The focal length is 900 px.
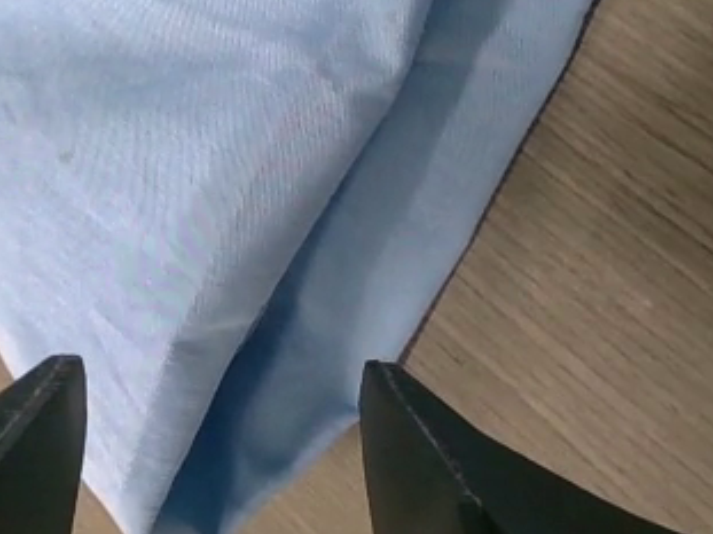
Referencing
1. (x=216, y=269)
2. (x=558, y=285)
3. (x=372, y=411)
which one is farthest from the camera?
(x=558, y=285)

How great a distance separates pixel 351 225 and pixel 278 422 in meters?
0.053

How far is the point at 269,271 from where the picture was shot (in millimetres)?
169

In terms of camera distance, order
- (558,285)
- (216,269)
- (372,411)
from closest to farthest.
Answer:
(372,411)
(216,269)
(558,285)

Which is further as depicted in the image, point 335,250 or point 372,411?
point 335,250

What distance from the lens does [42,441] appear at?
108 mm

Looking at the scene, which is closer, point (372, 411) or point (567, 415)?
point (372, 411)

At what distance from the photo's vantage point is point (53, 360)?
133mm

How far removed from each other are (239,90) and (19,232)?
63 millimetres

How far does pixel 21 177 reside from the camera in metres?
0.191

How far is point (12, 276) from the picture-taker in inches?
7.68

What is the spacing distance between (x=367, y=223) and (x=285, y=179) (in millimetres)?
42

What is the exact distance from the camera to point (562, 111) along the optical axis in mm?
176

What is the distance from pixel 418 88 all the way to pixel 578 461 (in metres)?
0.086

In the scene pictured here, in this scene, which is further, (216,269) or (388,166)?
(388,166)

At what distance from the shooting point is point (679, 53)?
6.36 inches

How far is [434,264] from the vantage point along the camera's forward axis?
200 mm

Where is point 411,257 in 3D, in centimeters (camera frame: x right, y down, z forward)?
(1.2, -0.2, 20.2)

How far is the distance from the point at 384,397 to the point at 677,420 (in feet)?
0.266

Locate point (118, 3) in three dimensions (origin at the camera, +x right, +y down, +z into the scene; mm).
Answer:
(-50, -56, 185)

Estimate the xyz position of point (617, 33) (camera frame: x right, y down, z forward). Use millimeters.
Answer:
(46, -42, 166)

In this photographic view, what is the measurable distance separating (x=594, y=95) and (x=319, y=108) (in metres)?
0.051

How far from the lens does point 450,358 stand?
0.208 m
